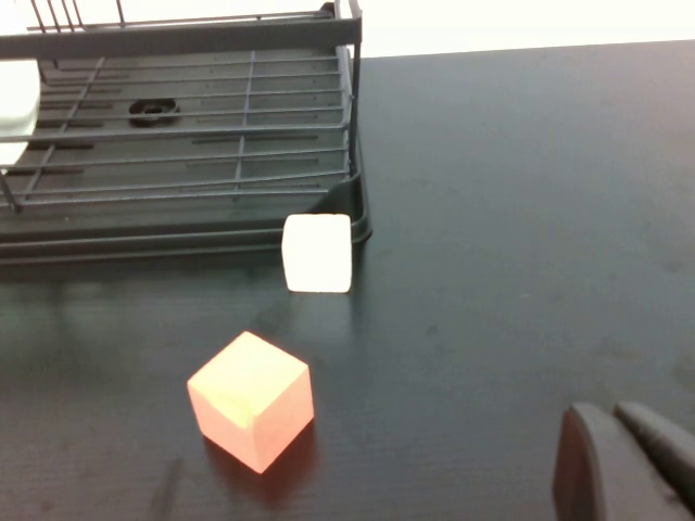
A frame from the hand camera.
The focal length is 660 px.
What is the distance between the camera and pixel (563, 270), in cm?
38.9 centimeters, roughly.
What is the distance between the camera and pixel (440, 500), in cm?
27.8 centimeters, roughly.
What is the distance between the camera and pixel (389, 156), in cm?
48.2 centimeters, roughly.
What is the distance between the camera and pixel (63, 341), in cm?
34.4 centimeters, roughly.
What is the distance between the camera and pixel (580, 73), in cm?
58.4 centimeters, roughly.
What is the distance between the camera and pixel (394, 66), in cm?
59.1 centimeters, roughly.
